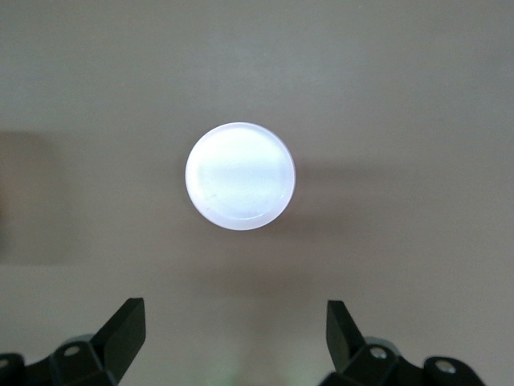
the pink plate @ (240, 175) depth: 21.2 in
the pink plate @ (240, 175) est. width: 7.4 in
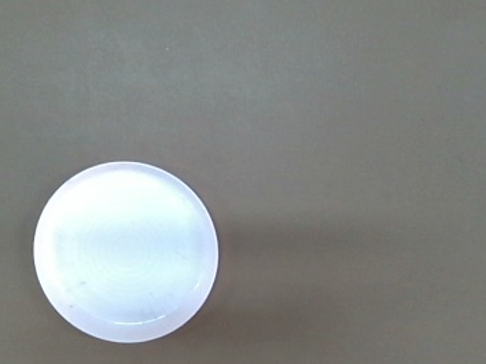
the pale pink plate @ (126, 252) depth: 21.5 in
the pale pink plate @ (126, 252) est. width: 7.3 in
